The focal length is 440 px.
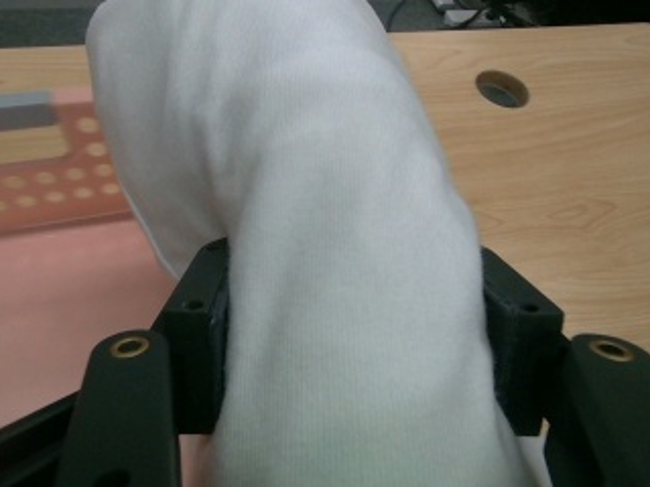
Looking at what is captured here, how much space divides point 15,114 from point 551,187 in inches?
13.61

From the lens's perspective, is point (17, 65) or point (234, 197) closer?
point (234, 197)

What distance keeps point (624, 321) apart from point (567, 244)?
5.9 centimetres

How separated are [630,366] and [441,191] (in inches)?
1.46

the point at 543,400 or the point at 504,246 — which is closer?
the point at 543,400

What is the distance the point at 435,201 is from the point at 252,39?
4.9cm

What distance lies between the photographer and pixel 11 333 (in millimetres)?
219

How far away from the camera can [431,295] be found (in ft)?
0.211

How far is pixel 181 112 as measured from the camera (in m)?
0.091

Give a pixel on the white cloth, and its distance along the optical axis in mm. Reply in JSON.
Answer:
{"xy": [321, 234], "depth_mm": 67}

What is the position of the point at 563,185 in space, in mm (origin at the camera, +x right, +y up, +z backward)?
(181, 44, -343)

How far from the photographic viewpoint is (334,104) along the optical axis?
7.6 centimetres

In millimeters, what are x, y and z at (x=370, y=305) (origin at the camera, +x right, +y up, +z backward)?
(6, -9, -62)

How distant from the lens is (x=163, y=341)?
0.067 meters

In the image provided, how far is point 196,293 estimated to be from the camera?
0.075 m

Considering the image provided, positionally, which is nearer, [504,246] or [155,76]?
[155,76]

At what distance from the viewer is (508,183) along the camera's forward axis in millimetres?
335

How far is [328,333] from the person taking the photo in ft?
0.202
